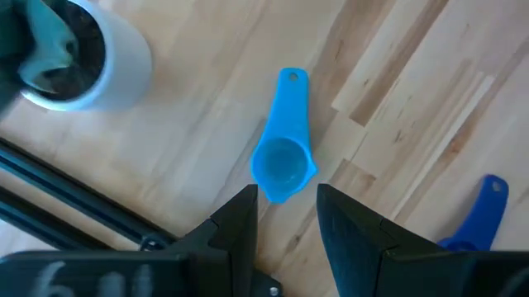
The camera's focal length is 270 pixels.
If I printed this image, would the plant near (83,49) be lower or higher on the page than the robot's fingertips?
In the image, the plant near (83,49) appears higher than the robot's fingertips.
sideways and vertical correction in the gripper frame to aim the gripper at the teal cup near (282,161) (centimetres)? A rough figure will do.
The sideways and vertical offset from the gripper's axis to the teal cup near (282,161) is 1 centimetre to the right and 5 centimetres down.
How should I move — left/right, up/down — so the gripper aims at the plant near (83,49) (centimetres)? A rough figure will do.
Move 16 centimetres to the left and 6 centimetres up to align with the plant near (83,49).
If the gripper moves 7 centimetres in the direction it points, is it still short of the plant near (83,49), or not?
Yes.
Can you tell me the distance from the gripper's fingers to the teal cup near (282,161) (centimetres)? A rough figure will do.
Something like 16 centimetres.
